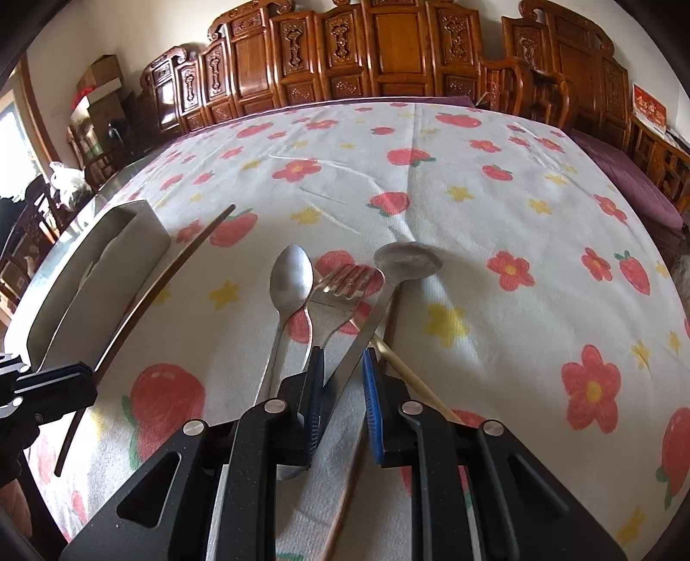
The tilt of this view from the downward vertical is 40 deg.
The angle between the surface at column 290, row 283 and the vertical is 62 deg.
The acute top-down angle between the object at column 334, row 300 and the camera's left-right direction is 65 deg.
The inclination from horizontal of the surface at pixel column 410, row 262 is 4 deg.
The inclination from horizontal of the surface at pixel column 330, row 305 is 9 deg.
